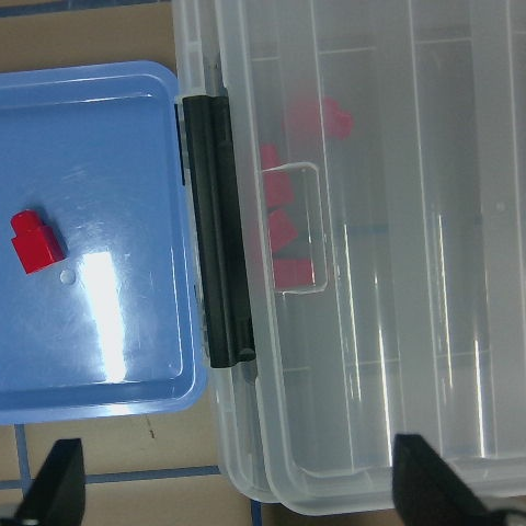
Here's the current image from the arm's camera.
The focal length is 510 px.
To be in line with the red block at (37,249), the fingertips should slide 6.5in to the left.
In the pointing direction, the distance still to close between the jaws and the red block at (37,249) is 12.8in.
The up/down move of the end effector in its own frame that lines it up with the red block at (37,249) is 1.4in up.
